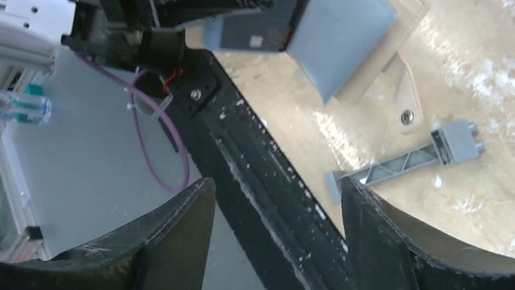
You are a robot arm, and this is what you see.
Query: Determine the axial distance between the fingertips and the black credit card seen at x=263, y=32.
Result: 0.153 meters ahead.
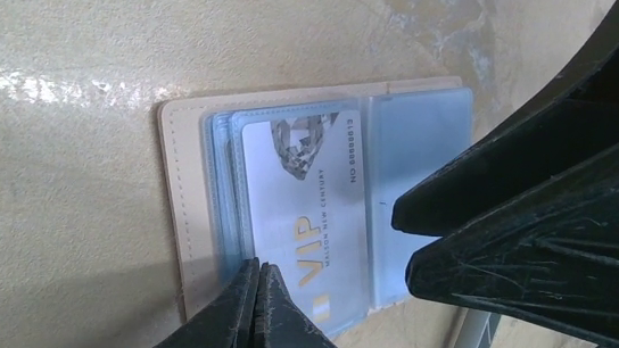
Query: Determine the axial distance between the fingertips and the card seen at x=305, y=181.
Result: 0.033 meters ahead.
